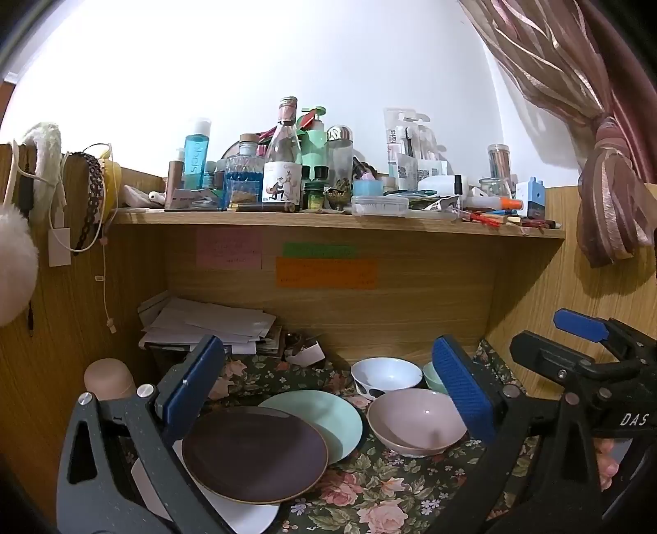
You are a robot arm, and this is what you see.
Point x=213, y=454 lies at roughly 263 mm from the camera.
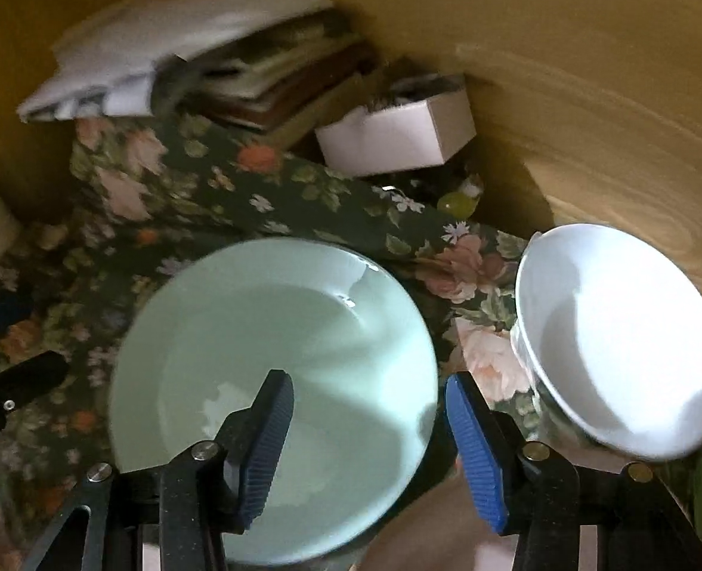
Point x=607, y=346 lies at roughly 185 mm from the camera.
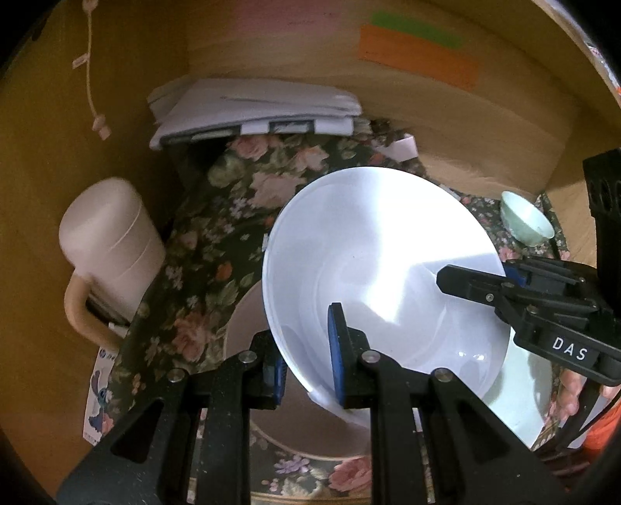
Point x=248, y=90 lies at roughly 245 mm from the camera.
